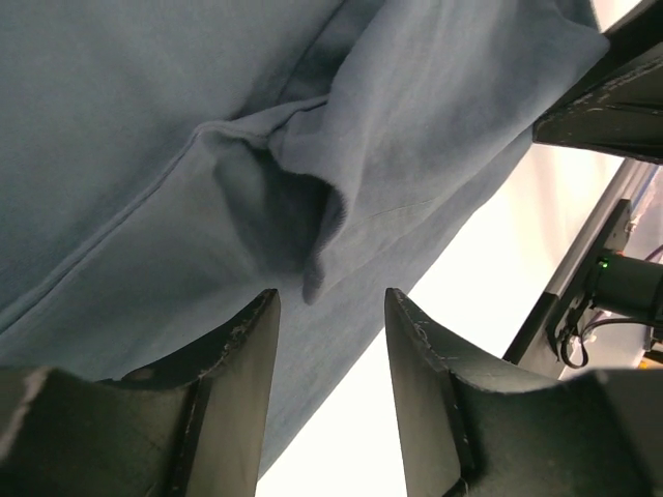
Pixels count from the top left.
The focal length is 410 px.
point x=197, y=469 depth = 2.6 inches.
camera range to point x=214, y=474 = 2.9 inches.
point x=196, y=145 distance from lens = 5.1 inches.
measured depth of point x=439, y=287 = 10.0 inches.
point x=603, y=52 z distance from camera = 8.3 inches.
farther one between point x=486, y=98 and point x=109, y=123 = Point x=486, y=98.
